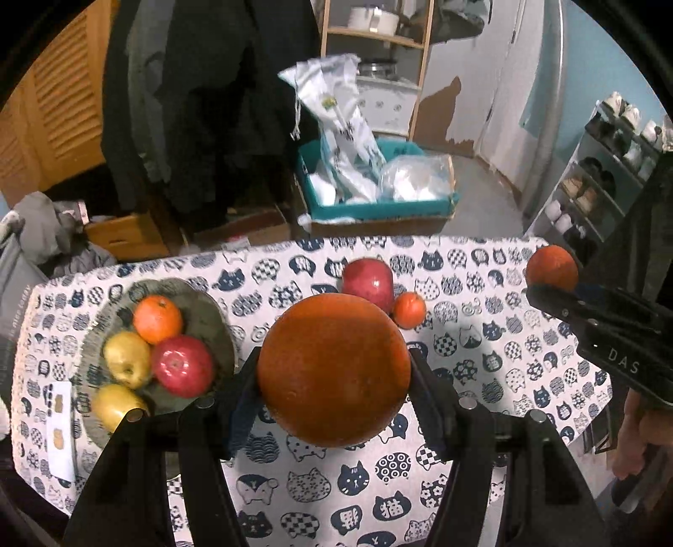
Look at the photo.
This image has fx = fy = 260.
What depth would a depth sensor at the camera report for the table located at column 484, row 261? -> roughly 0.399m
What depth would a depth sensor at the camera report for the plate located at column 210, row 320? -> roughly 0.280m
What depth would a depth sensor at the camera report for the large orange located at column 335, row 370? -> roughly 0.081m
